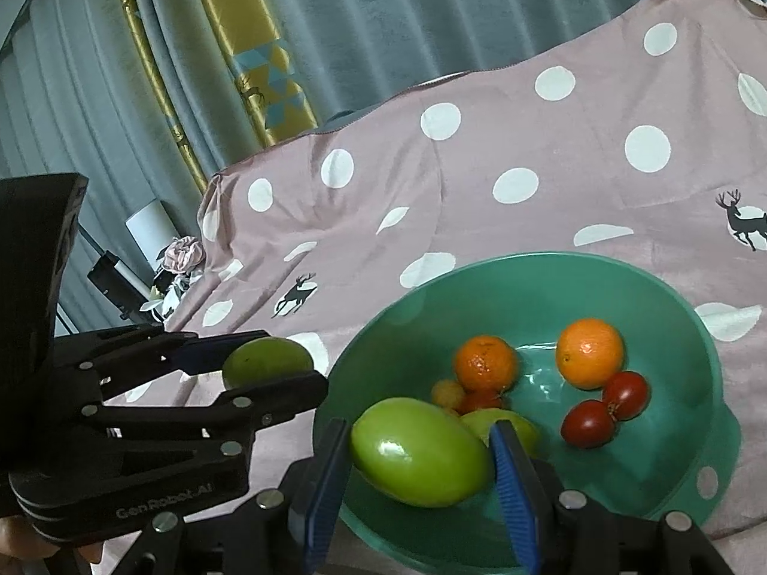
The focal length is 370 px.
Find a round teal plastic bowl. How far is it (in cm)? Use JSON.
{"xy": [715, 365], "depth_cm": 12.1}
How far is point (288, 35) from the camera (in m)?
0.746
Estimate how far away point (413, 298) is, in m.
0.252
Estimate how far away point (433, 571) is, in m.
0.105
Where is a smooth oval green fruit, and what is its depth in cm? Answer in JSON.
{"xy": [422, 461], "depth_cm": 9.9}
